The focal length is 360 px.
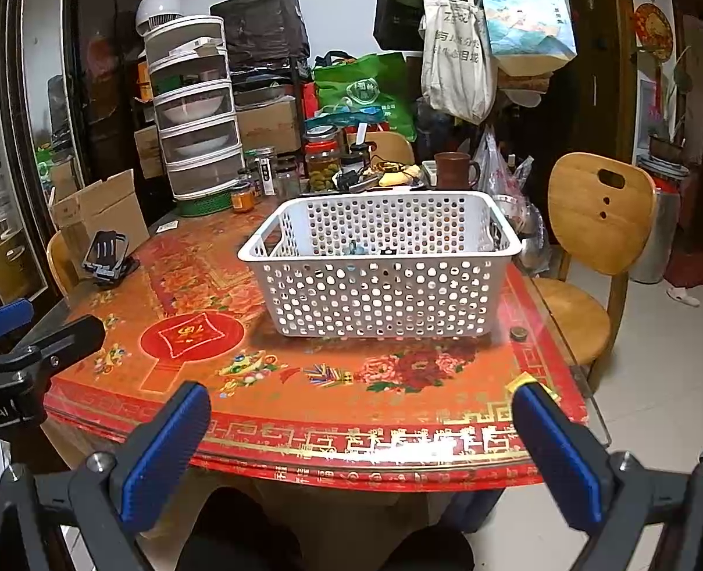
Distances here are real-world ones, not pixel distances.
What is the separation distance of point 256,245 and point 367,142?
42.29 inches

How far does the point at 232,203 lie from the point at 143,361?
58.4 cm

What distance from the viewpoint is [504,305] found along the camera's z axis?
46.2 cm

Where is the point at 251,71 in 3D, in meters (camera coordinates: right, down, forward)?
(-0.389, -0.820, 1.162)

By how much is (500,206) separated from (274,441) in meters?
0.960

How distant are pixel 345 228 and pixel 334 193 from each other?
390 millimetres

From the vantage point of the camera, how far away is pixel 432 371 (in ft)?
1.251

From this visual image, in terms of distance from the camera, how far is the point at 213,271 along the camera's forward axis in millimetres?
646

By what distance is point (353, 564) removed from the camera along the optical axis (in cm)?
75.1

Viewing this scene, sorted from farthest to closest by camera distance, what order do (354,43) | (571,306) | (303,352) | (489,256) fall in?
(354,43) > (571,306) > (303,352) > (489,256)

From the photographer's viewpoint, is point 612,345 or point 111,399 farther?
point 612,345

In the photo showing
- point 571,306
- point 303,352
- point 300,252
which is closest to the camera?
point 303,352

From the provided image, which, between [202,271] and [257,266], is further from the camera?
[202,271]

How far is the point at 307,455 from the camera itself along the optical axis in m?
0.307

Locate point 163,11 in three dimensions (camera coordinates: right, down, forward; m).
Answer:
(-0.855, -1.222, 1.080)

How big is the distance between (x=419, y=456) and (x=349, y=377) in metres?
0.126

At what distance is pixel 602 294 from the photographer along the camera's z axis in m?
1.545

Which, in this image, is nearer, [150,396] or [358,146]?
[150,396]

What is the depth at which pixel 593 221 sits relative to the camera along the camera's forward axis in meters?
0.911

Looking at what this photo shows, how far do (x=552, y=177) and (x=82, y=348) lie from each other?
4.007 ft

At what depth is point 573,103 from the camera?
102.8 centimetres

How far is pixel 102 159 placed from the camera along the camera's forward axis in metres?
1.097

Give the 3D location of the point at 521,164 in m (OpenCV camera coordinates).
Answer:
(0.554, -0.392, 1.024)
